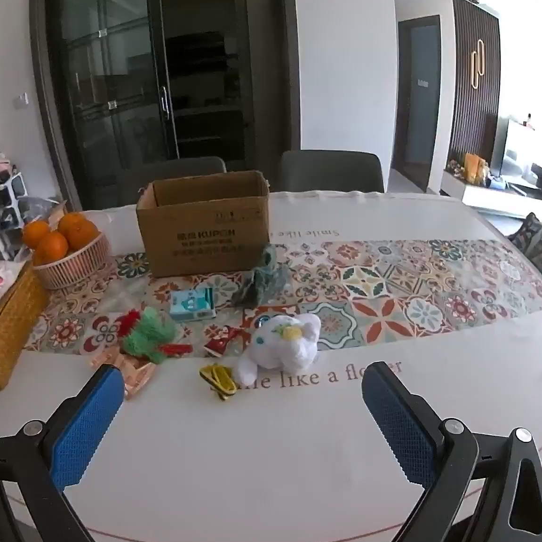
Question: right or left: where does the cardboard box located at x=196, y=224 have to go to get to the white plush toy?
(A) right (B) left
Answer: A

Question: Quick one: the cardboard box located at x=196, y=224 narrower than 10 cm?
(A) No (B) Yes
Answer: A

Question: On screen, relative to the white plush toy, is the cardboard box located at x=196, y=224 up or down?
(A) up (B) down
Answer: A

